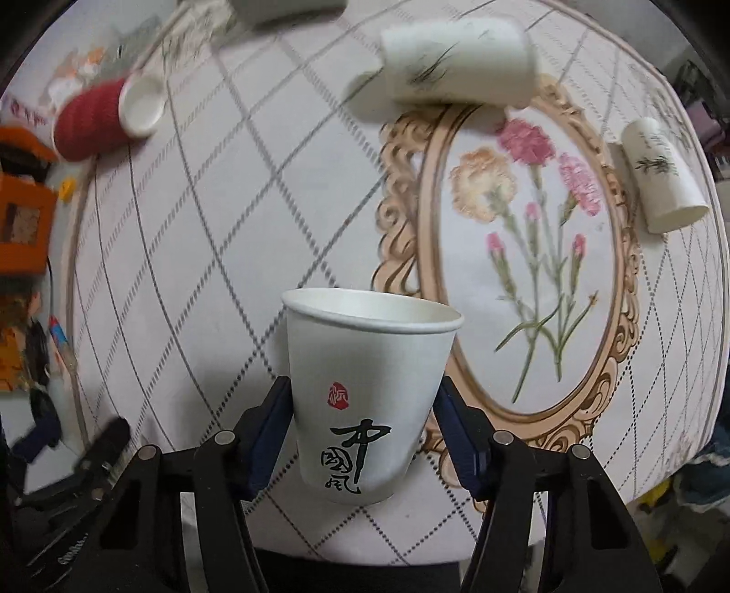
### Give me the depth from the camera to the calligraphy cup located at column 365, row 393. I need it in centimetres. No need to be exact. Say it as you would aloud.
Eight centimetres

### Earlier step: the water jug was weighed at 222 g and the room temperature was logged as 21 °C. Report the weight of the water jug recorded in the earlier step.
222 g

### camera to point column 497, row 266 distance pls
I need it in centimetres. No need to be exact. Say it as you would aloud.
Fifteen centimetres

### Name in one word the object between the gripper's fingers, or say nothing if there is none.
Cup

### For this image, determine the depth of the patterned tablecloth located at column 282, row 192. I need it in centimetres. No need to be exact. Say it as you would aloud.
Sixteen centimetres

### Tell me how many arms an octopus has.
An octopus has eight arms.

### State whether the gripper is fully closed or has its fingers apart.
Fingers apart

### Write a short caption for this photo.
Paper cups on a floral-patterned table

